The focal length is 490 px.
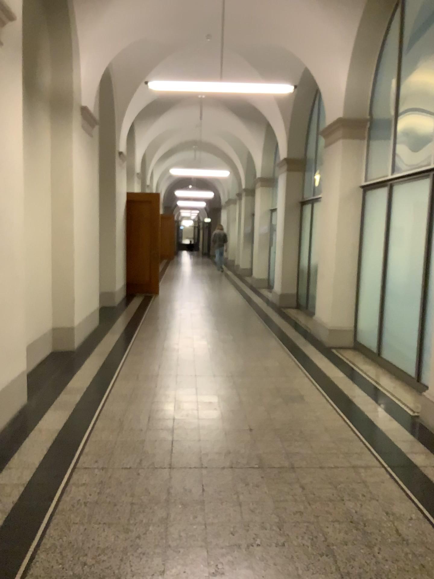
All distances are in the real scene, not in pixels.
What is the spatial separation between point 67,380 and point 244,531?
2.76 meters

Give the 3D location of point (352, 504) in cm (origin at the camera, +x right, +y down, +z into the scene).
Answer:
(76, 123, 276)

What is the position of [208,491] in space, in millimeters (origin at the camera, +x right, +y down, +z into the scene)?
(-58, 1190, 2854)

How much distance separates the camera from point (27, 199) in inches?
192

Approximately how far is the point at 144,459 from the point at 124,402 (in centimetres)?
106

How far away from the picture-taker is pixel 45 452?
3271 millimetres

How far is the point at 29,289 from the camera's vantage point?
4461 millimetres

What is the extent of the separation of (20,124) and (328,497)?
3399mm

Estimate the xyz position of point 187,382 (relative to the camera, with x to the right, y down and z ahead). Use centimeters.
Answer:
(-30, 93, 482)

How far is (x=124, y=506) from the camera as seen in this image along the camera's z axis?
2.67 metres

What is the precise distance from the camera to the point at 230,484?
294 centimetres

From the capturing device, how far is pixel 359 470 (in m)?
3.15

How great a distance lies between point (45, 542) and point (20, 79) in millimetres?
3213

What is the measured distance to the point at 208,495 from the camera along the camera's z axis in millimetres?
2807

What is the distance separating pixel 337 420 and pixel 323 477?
0.97m

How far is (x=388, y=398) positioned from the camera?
4.55 meters

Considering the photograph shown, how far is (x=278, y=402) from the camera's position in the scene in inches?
171
